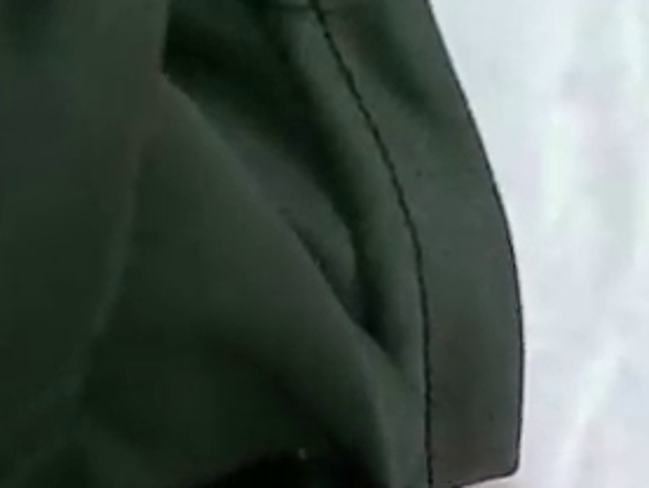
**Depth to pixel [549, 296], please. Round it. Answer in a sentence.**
The depth is 15 cm.

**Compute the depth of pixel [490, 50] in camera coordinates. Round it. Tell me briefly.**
14 cm, roughly.

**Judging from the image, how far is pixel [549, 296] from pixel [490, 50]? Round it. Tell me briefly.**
roughly 4 cm

